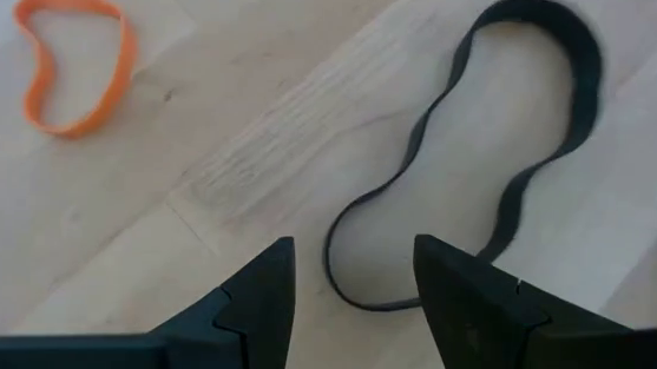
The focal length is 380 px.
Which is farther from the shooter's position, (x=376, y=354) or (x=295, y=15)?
(x=295, y=15)

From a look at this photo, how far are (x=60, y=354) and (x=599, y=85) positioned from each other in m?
0.190

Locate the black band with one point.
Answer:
(491, 155)

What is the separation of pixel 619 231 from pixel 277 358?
0.135 m

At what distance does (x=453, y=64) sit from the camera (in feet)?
0.509

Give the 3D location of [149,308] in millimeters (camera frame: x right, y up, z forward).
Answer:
(-61, -42, 127)

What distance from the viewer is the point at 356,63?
0.153 m

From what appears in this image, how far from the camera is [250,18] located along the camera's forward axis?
0.155 meters

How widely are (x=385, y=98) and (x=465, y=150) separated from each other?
0.037m

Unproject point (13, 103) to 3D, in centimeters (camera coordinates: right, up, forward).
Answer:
(-12.0, 3.1, 14.0)

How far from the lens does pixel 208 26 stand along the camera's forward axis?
15.3cm

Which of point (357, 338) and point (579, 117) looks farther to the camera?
point (579, 117)

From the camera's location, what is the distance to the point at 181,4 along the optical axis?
15.5cm

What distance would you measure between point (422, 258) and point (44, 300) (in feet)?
0.409

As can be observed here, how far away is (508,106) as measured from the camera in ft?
0.500

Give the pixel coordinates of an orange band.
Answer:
(72, 64)

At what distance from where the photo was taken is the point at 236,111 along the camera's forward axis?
0.145 m

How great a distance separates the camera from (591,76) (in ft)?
0.515
